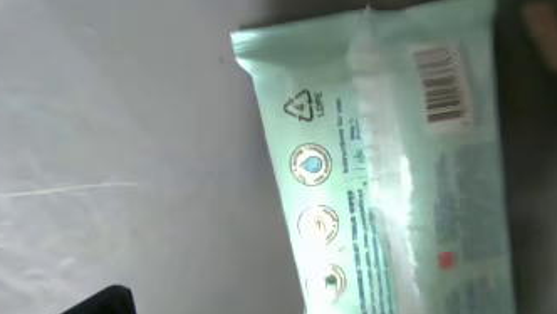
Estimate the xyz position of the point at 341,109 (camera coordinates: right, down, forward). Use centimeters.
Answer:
(1.9, -1.4, 16.2)

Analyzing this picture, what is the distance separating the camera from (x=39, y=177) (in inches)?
7.01

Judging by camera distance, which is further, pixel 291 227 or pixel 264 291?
pixel 264 291

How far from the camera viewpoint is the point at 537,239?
19.3 cm

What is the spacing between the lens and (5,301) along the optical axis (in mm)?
185

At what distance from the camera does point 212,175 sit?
182 millimetres

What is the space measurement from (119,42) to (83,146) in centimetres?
3.4

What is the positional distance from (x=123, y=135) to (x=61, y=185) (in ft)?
0.080

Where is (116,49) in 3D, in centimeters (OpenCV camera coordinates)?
(-4.8, -3.3, 17.2)

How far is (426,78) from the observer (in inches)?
6.45

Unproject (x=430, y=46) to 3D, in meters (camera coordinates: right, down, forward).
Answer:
(0.047, -0.034, 0.163)

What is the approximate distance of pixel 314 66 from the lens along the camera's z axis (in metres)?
0.162

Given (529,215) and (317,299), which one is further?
(529,215)

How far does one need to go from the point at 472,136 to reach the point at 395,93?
29 mm

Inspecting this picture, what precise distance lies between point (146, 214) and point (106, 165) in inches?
0.78

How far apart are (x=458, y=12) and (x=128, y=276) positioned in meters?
0.136

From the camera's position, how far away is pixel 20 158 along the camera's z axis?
0.177 meters

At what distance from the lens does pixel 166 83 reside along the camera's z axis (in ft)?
0.575

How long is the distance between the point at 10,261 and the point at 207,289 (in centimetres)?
6.0

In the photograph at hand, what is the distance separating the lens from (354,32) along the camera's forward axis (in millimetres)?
164
